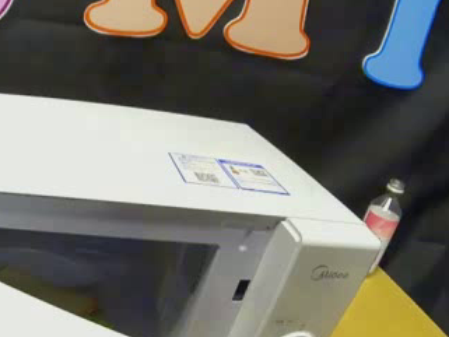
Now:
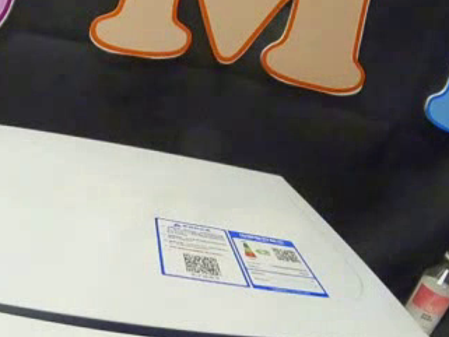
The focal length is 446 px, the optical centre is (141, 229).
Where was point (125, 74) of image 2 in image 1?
[113, 51]
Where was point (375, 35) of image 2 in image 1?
[318, 10]
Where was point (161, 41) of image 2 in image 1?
[143, 22]
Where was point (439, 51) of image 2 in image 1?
[373, 19]
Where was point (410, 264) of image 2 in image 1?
[360, 197]
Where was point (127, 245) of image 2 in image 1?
[163, 167]
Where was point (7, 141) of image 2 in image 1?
[45, 108]
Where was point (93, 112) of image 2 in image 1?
[88, 83]
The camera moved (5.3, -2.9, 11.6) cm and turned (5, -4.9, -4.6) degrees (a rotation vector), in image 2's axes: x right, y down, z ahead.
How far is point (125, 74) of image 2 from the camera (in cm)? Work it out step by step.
Match in image 1: (113, 51)
Lens distortion: too large to triangulate
Depth by eye ≈ 50.4 cm
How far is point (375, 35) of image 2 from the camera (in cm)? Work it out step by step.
Match in image 1: (318, 10)
Lens distortion: too large to triangulate
Depth by eye ≈ 45.5 cm
